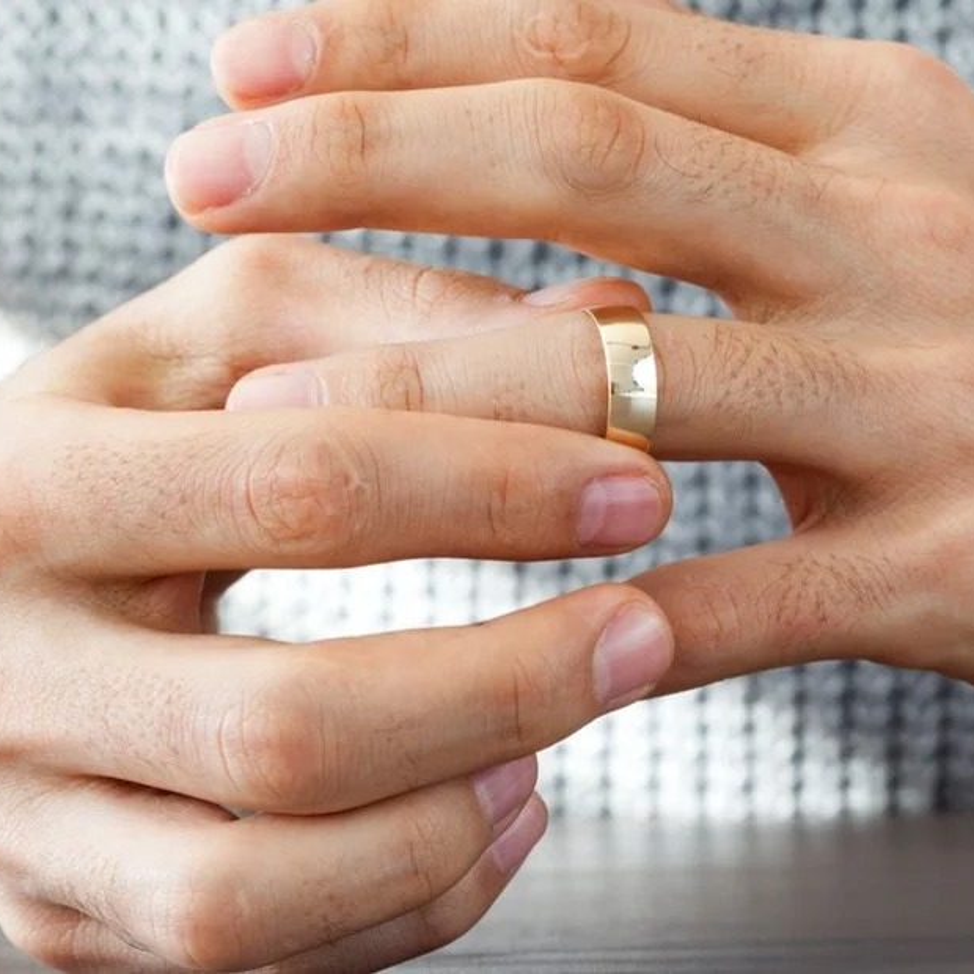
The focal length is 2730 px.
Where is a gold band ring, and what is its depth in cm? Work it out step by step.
Position in the image: (629, 376)
Endpoints: (619, 308), (640, 448)
Size in pixels = √((640 - 619)² + (448 - 308)²) = 142 px
Real size ≈ 2.1 cm
Distance = focal length × real size / size in pixels = 2730 × 2.1 / 142 = 40.4 cm
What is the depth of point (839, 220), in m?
0.433
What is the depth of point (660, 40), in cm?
44.9
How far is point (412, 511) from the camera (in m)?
0.383
